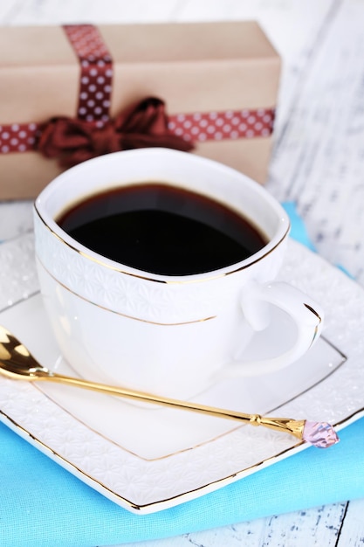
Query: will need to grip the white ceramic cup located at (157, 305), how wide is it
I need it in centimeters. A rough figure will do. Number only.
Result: 9
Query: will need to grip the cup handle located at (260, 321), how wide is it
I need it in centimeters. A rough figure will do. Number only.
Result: 3
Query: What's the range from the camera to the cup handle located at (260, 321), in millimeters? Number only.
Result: 455
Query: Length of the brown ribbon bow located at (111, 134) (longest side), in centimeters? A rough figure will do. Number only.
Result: 7
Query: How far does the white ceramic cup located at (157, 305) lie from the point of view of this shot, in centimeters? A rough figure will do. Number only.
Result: 44
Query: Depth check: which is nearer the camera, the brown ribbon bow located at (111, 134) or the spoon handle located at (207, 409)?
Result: spoon handle
